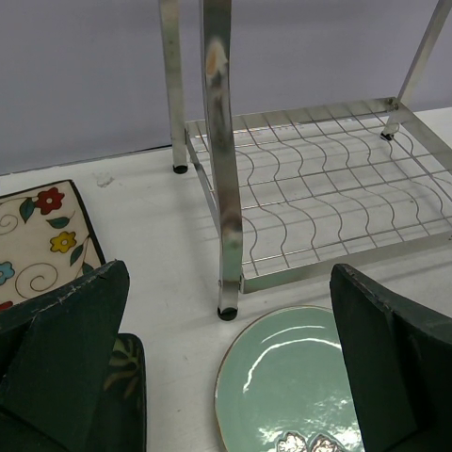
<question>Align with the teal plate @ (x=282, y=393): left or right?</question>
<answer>right</answer>
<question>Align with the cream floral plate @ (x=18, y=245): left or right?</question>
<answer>left</answer>
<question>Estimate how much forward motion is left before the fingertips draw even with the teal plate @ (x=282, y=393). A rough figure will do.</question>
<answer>1 inch</answer>
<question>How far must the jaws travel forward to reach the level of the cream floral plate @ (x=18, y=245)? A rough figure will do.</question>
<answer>8 inches</answer>
